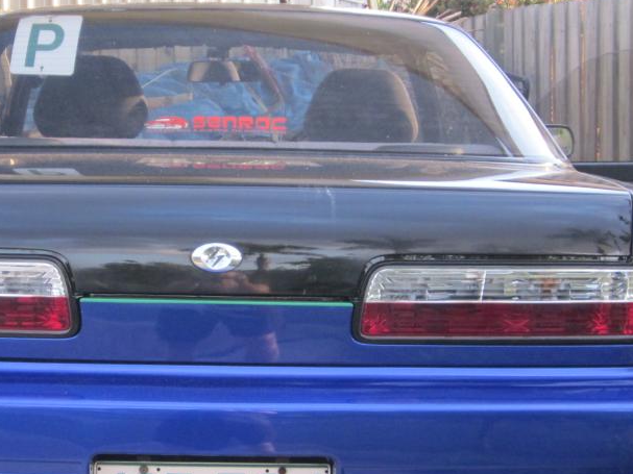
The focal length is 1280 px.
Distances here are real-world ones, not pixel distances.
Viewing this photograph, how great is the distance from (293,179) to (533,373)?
601 millimetres

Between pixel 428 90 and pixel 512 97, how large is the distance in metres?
0.24

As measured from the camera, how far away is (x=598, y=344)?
2505 mm

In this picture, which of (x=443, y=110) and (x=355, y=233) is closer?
(x=355, y=233)

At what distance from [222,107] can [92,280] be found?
115 centimetres

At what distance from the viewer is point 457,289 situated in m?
2.46

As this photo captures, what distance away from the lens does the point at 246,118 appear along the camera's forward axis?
343cm

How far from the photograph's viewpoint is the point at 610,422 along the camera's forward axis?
246 centimetres

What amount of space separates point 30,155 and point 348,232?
0.90 metres

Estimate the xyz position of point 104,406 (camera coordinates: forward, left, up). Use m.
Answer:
(2.35, 0.39, -0.32)

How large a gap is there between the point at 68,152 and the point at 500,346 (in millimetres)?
1172

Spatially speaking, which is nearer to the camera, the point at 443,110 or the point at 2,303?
the point at 2,303

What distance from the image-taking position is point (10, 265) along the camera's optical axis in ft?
7.84

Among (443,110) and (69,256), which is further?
(443,110)

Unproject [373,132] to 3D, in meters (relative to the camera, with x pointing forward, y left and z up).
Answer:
(3.36, -0.15, 0.27)

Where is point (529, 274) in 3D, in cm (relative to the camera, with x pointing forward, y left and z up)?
(249, -41, -7)

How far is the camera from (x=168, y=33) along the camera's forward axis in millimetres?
3705

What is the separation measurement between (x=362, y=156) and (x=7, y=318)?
3.39ft

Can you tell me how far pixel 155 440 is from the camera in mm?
2357

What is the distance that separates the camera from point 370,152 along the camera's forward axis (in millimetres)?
3176

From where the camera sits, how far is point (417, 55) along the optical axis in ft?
12.1
